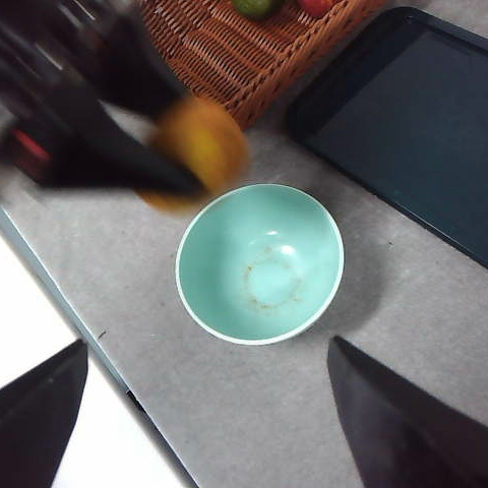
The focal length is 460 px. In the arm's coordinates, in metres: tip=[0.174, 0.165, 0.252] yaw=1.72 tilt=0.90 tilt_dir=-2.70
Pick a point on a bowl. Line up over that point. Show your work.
Bowl: at (261, 262)
Spot straight below the gripper: (321, 432)
Error right in the picture ≈ -0.033 m
Error up in the picture ≈ 0.128 m
Picture right, in the arm's axes = (cos(yaw), sin(yaw)) = (cos(1.72), sin(1.72)) = (-0.149, 0.989)
Picture up, in the arm's axes = (-sin(yaw), cos(yaw)) = (-0.989, -0.149)
Move = error right × picture right + error up × picture up = -0.033 × (-0.149, 0.989) + 0.128 × (-0.989, -0.149) = (-0.122, -0.052) m
New position = tip + move = (0.174, 0.165) + (-0.122, -0.052) = (0.052, 0.113) m
Distance to move = √((-0.122)² + (-0.052)²) = 0.133 m
Lined up before the move (within 0.02 m)? 0.133 ≥ 0.02, so no
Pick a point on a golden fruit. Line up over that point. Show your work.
Golden fruit: at (197, 148)
Spot straight below the gripper: (321, 432)
Error right in the picture ≈ -0.019 m
Error up in the picture ≈ 0.102 m
Picture right, in the arm's axes = (cos(yaw), sin(yaw)) = (cos(1.72), sin(1.72)) = (-0.149, 0.989)
Picture up, in the arm's axes = (-sin(yaw), cos(yaw)) = (-0.989, -0.149)
Move = error right × picture right + error up × picture up = -0.019 × (-0.149, 0.989) + 0.102 × (-0.989, -0.149) = (-0.098, -0.034) m
New position = tip + move = (0.174, 0.165) + (-0.098, -0.034) = (0.076, 0.131) m
Distance to move = √((-0.098)² + (-0.034)²) = 0.104 m
Lined up before the move (within 0.02 m)? 0.104 ≥ 0.02, so no
